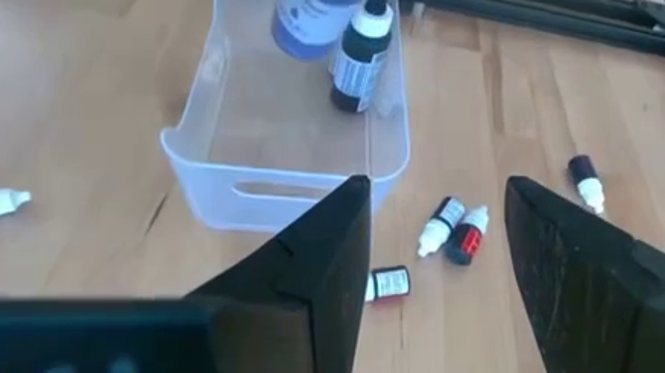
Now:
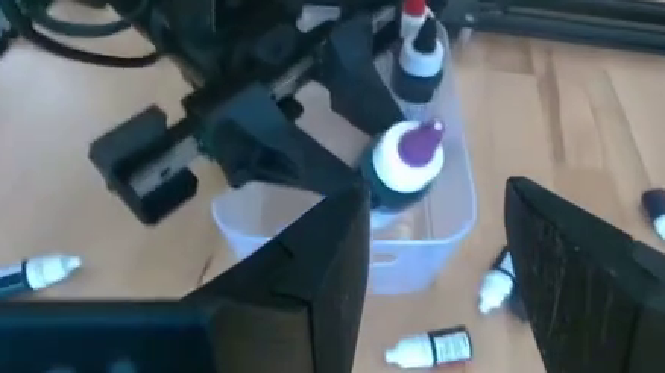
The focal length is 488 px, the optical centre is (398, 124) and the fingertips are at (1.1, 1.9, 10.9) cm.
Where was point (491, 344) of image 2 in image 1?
[427, 285]
